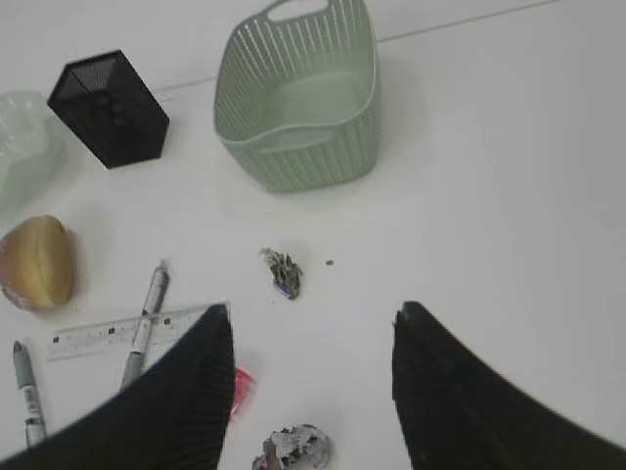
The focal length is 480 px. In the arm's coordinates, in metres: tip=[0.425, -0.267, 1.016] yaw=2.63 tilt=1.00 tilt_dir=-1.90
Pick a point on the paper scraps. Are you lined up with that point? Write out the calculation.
Paper scraps: pixel (282, 273)
Spot straight below the gripper: (402, 438)
Gap right in the picture ≈ -0.089 m
Gap up in the picture ≈ 0.131 m
Picture right, in the arm's axes = (cos(yaw), sin(yaw)) = (cos(2.63), sin(2.63)) = (-0.872, 0.490)
Picture up, in the arm's axes = (-sin(yaw), cos(yaw)) = (-0.490, -0.872)
Move = gap right × picture right + gap up × picture up = -0.089 × (-0.872, 0.490) + 0.131 × (-0.490, -0.872) = (0.013, -0.158) m
Target = tip + move = (0.425, -0.267) + (0.013, -0.158) = (0.438, -0.425) m
Length of the move = √(0.013² + (-0.158)²) = 0.159 m
Lined up (within 0.02 m)? 0.159 ≥ 0.02, so no
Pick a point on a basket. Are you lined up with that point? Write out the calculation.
Basket: pixel (313, 158)
Spot straight below the gripper: (402, 438)
Gap right in the picture ≈ -0.051 m
Gap up in the picture ≈ 0.223 m
Picture right, in the arm's axes = (cos(yaw), sin(yaw)) = (cos(2.63), sin(2.63)) = (-0.872, 0.490)
Picture up, in the arm's axes = (-sin(yaw), cos(yaw)) = (-0.490, -0.872)
Move = gap right × picture right + gap up × picture up = -0.051 × (-0.872, 0.490) + 0.223 × (-0.490, -0.872) = (-0.065, -0.219) m
Target = tip + move = (0.425, -0.267) + (-0.065, -0.219) = (0.360, -0.486) m
Length of the move = √((-0.065)² + (-0.219)²) = 0.228 m
Lined up (within 0.02 m)? 0.228 ≥ 0.02, so no
